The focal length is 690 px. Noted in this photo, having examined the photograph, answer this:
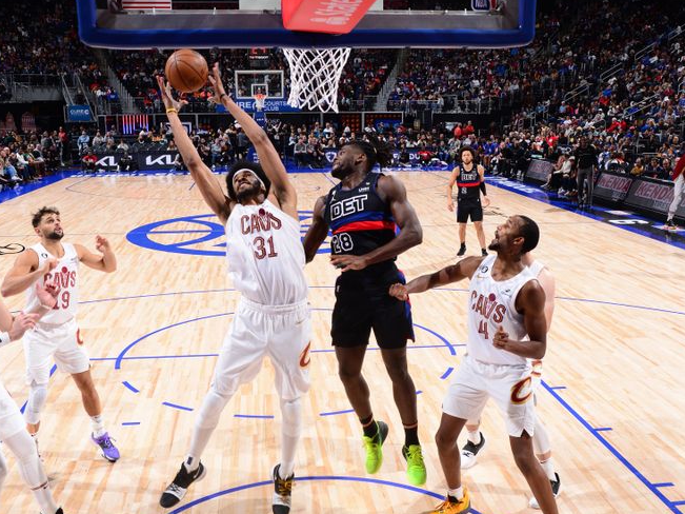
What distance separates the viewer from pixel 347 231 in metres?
4.32

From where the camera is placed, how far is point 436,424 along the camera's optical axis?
541 centimetres

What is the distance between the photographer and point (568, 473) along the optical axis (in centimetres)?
469

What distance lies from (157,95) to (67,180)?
30.5 feet

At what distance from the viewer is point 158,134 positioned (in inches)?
1089

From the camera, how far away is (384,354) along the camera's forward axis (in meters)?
4.39

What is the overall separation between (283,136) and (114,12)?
66.0 ft

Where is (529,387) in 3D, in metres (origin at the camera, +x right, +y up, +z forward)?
(1.00, -0.70, 3.71)

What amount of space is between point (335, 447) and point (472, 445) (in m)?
1.00

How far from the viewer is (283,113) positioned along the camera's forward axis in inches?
1197

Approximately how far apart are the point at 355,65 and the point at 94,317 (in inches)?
1003

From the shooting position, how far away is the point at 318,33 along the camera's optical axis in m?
7.87

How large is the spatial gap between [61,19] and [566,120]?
24764 millimetres

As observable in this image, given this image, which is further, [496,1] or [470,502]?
[496,1]

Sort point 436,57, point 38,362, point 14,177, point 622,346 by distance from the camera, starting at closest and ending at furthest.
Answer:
point 38,362
point 622,346
point 14,177
point 436,57

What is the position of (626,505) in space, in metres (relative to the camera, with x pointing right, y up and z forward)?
(1.76, -1.54, 4.29)

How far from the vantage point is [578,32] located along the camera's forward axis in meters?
32.1

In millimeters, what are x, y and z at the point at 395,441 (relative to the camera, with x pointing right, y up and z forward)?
(391, -1372, 5131)

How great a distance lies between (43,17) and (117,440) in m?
34.5

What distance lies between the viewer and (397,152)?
92.3 ft

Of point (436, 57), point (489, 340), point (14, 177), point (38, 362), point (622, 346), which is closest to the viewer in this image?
point (489, 340)

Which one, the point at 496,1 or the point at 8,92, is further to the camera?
the point at 8,92

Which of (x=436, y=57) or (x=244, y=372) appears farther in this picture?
(x=436, y=57)
